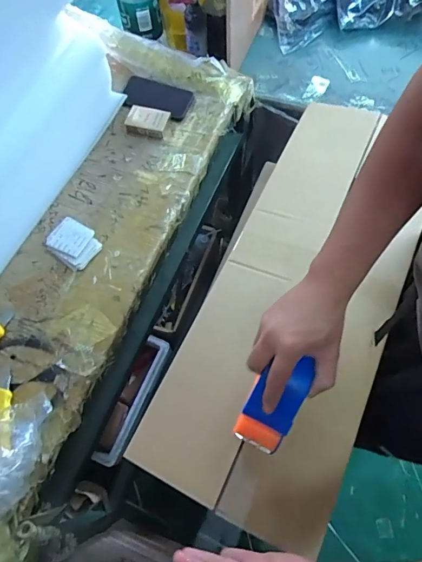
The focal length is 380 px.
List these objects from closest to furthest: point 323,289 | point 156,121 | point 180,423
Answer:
point 323,289, point 180,423, point 156,121

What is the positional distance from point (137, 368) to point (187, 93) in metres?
0.81

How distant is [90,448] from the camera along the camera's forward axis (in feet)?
3.62

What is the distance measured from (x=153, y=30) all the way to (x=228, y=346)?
802mm

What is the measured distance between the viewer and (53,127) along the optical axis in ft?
2.57

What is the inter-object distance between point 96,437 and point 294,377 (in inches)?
34.42

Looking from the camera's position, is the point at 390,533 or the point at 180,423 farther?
the point at 390,533

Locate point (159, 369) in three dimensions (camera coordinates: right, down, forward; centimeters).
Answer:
(-16.6, 28.6, 122.6)

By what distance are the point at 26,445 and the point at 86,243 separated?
13.83 inches

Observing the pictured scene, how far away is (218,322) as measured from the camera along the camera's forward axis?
0.65 metres

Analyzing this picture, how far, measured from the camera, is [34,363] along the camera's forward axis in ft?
2.08

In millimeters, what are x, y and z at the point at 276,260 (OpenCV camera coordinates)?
(112, -36, 658)

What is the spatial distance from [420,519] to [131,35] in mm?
1547

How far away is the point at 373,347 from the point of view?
2.031 ft

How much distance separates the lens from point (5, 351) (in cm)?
64.4

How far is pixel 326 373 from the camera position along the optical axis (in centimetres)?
44.1

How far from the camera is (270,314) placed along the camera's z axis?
0.47 meters

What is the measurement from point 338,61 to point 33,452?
43.31 inches

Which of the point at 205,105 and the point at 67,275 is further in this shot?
the point at 205,105

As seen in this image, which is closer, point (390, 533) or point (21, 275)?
point (21, 275)

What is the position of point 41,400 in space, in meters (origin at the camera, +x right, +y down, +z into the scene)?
(-0.264, 0.186, 0.596)

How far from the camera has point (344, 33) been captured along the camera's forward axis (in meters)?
1.03

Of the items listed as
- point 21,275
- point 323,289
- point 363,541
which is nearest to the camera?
point 323,289
